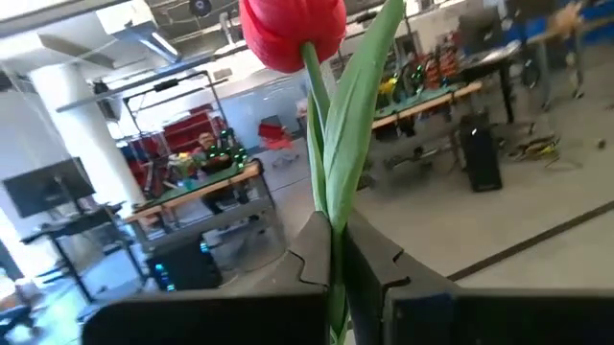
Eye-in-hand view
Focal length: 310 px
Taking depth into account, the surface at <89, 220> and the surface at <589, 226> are 4.14 m apart.
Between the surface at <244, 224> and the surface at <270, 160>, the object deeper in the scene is the surface at <270, 160>.
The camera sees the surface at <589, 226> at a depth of 2.15 m.
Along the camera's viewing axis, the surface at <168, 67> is 4.90 m out.
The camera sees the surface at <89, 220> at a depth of 2.94 m.
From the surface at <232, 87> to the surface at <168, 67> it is 1.03 m.
